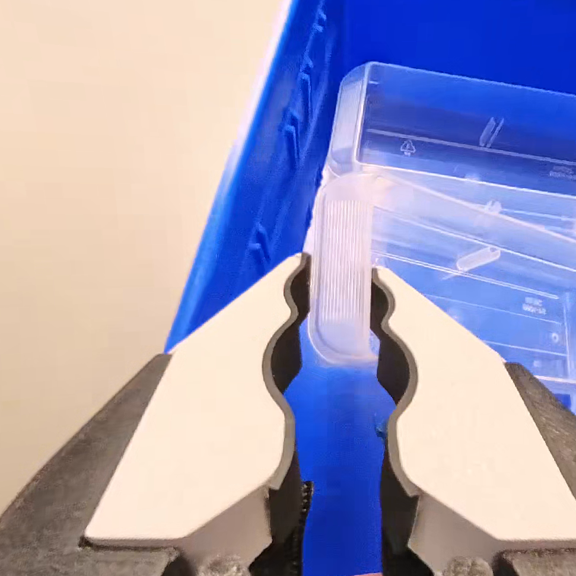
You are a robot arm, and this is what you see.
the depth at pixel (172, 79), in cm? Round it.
~28 centimetres
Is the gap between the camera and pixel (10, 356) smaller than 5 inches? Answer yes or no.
no
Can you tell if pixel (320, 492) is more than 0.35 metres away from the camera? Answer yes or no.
no
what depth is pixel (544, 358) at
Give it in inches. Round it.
~8 inches
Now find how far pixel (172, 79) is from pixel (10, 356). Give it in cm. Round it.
~16 centimetres
